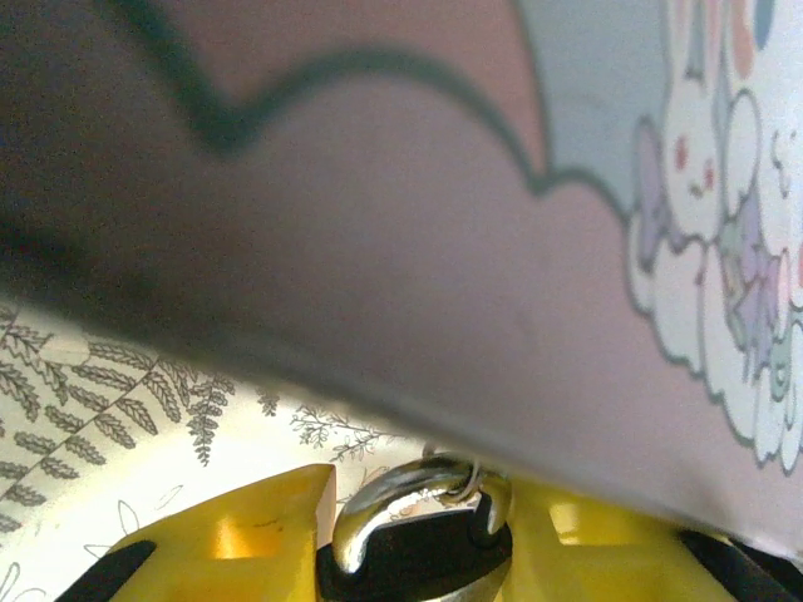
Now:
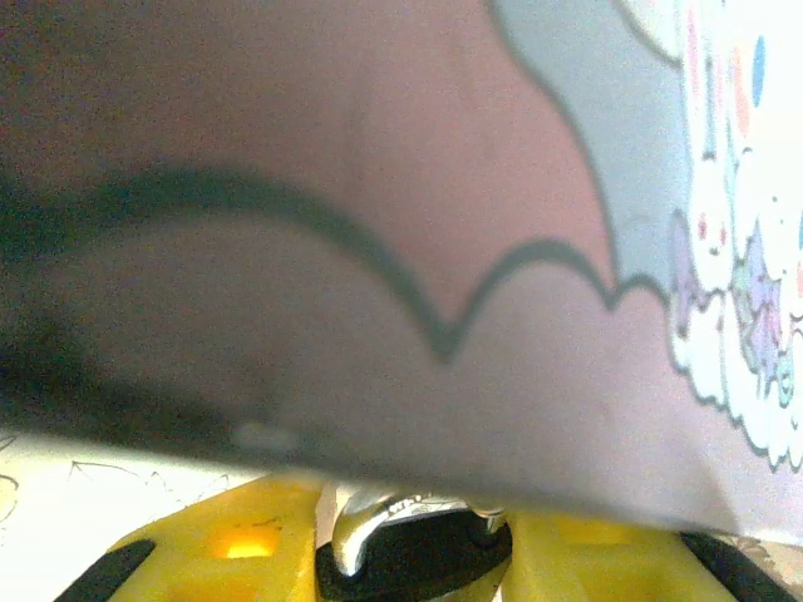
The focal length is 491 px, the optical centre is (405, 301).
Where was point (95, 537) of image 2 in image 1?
hidden
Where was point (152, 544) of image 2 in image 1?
on the gripper
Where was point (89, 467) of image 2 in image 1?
hidden
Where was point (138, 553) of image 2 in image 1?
on the gripper
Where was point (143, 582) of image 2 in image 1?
on the gripper
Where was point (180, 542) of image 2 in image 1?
on the gripper
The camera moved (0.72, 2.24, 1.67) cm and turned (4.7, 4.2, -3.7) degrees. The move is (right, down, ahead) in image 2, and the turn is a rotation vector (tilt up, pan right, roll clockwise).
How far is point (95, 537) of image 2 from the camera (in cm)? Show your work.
Same point in image 1: hidden, so can't triangulate
Depth ≈ 9.8 cm
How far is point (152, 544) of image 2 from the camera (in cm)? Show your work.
Same point in image 1: it moves with the camera, so can't triangulate
Depth ≈ 6.3 cm
